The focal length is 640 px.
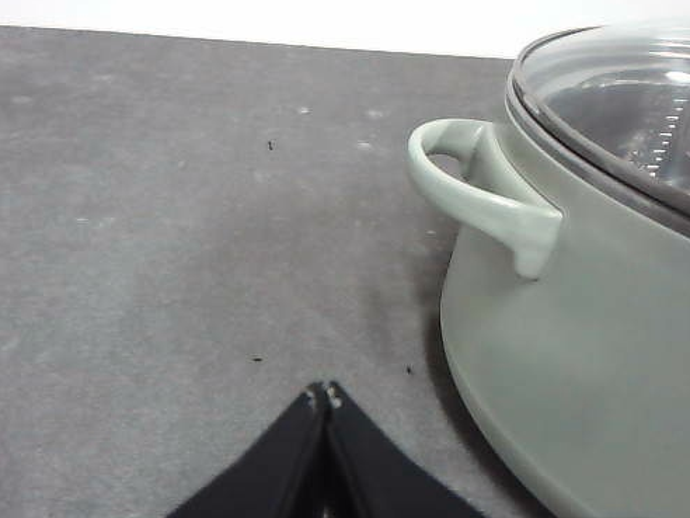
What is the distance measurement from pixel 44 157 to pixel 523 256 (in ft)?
1.235

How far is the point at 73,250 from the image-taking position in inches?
14.21

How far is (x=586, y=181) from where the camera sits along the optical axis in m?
0.187

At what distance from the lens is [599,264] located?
0.608 feet

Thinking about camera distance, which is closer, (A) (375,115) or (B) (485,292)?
(B) (485,292)

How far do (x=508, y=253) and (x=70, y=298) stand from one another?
227 mm

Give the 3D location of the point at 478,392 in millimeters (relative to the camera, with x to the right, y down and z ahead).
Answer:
(51, 51, 246)

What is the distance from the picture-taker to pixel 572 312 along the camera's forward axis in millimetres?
197

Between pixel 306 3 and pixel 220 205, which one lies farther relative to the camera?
pixel 306 3

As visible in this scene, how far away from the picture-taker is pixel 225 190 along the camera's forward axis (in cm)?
43.8

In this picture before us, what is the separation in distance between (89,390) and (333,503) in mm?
201

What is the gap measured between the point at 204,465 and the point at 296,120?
0.367m

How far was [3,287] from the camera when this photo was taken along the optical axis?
0.328 metres

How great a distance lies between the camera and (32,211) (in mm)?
391

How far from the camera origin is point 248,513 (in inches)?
3.16

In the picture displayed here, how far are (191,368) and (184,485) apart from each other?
64 millimetres

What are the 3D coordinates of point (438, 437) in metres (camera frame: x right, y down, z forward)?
(0.040, 0.077, 0.276)

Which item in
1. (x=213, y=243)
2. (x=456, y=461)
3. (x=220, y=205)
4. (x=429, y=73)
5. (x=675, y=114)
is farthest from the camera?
(x=429, y=73)

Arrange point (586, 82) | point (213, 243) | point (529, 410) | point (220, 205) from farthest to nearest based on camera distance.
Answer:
point (220, 205)
point (213, 243)
point (586, 82)
point (529, 410)

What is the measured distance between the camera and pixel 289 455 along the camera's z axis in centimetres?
9.7

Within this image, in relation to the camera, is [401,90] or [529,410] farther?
[401,90]

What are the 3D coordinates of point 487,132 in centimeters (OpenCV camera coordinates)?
(5.3, -4.7, 24.2)

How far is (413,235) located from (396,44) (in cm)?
42.2
